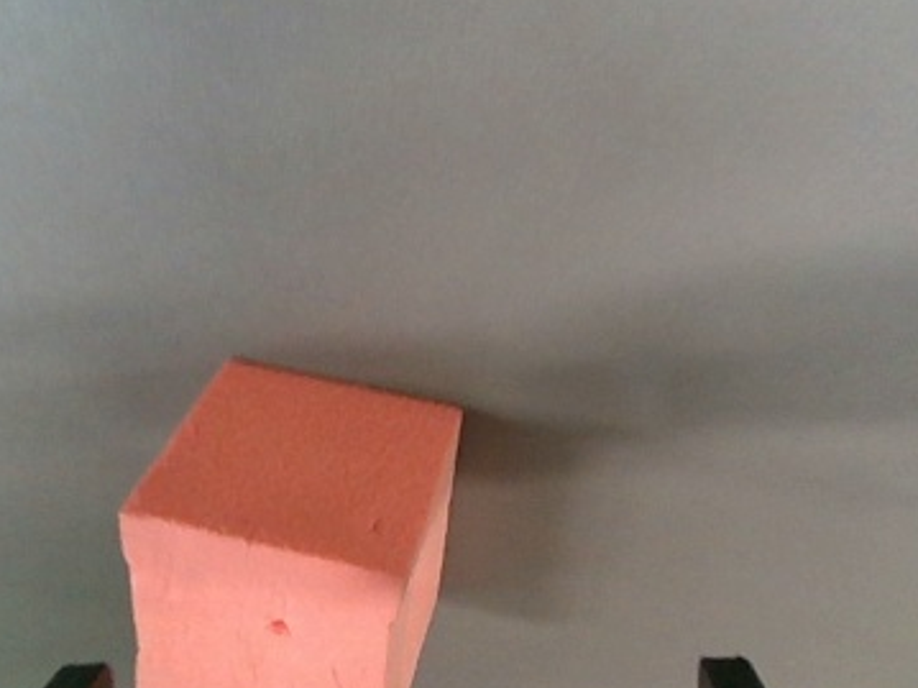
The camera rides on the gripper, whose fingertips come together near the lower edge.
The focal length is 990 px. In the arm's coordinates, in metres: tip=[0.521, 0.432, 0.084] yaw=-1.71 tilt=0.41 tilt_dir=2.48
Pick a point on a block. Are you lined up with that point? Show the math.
Block: at (292, 571)
Going straight down, the gripper lands at: (495, 421)
Error right in the image ≈ -0.027 m
Error up in the image ≈ 0.003 m
Image right, in the arm's axes = (cos(yaw), sin(yaw)) = (cos(-1.71), sin(-1.71)) = (-0.139, -0.990)
Image up, in the arm's axes = (-sin(yaw), cos(yaw)) = (0.990, -0.139)
Move = error right × image right + error up × image up = -0.027 × (-0.139, -0.990) + 0.003 × (0.990, -0.139) = (0.007, 0.026) m
Goal = tip + move = (0.521, 0.432) + (0.007, 0.026) = (0.528, 0.458) m
Distance to move = √(0.007² + 0.026²) = 0.027 m
Lined up (within 0.02 m)? 0.027 ≥ 0.02, so no
